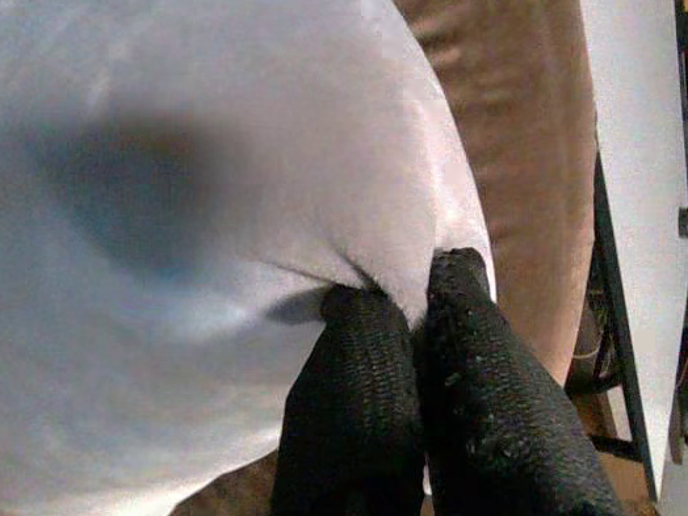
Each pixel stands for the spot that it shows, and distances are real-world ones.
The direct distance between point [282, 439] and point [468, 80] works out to 16.1 inches.
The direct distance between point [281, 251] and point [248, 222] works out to 0.3 inches.
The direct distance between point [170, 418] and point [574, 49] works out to 16.9 inches.
